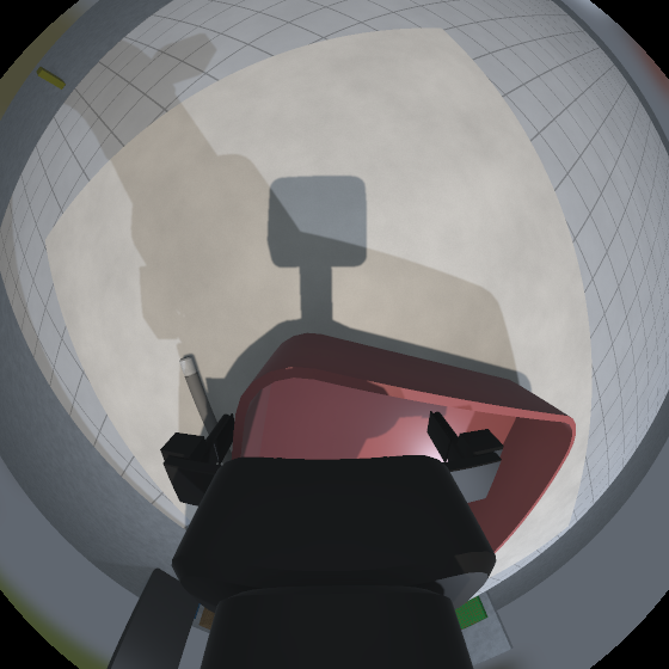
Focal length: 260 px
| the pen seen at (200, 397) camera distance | 15 centimeters |
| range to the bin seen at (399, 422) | 16 centimeters |
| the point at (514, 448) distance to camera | 15 centimeters |
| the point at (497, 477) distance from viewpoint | 16 centimeters |
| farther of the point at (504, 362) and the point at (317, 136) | the point at (504, 362) |
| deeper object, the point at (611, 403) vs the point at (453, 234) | the point at (611, 403) |
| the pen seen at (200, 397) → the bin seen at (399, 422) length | 13 centimeters |
